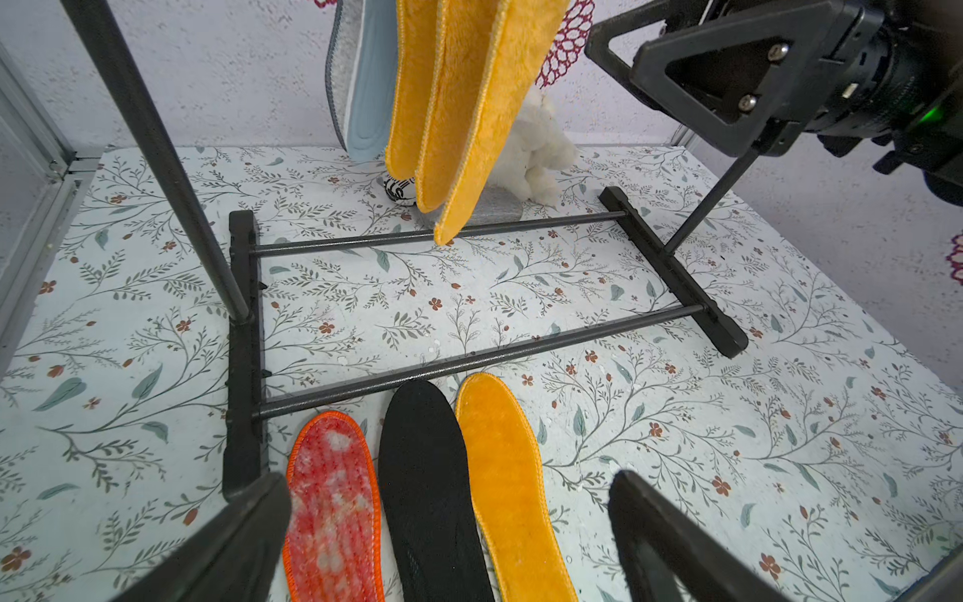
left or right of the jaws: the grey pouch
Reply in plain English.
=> right
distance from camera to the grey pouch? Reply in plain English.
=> Approximately 19.7 inches.
